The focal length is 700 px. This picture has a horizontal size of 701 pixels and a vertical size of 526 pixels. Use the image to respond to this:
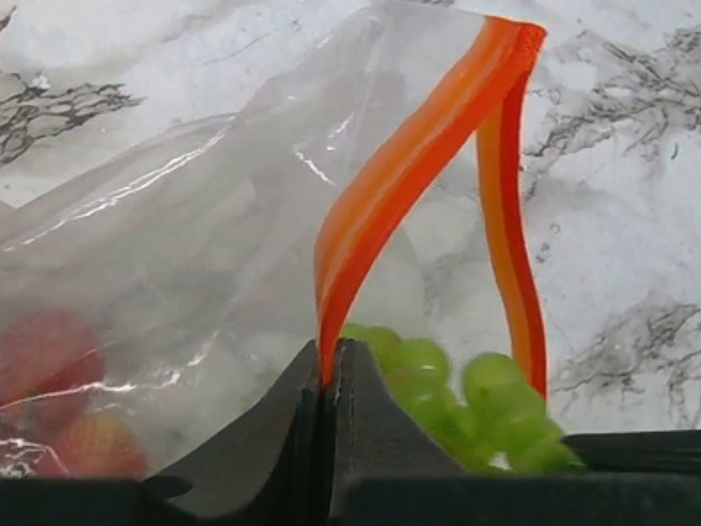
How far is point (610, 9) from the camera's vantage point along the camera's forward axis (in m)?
0.39

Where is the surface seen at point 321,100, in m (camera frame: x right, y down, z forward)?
(-0.013, -0.074, 0.320)

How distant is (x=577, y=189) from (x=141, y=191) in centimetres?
21.8

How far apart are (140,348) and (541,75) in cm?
24.4

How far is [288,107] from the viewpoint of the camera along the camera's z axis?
313mm

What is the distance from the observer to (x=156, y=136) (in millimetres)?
289

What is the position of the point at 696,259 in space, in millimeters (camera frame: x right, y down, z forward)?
(194, -2, 386)

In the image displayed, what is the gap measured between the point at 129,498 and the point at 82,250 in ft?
0.85

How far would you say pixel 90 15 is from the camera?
0.942ft

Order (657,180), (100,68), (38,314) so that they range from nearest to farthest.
(38,314), (100,68), (657,180)

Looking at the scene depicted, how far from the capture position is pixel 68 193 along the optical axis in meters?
0.27

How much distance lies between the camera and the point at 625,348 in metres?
0.36

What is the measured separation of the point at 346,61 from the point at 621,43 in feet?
0.56

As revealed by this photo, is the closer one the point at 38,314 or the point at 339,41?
the point at 38,314

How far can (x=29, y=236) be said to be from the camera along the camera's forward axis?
267 millimetres

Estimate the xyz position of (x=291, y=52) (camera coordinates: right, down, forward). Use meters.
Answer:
(-0.026, -0.095, 0.317)

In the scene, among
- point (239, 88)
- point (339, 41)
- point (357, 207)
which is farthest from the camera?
point (339, 41)

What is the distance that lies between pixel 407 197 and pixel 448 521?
0.334ft

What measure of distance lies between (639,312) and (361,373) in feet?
0.95

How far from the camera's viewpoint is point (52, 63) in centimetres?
27.9

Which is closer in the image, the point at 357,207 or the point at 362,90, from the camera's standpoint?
the point at 357,207

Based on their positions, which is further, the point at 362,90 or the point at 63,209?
the point at 362,90

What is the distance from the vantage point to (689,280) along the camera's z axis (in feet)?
1.25
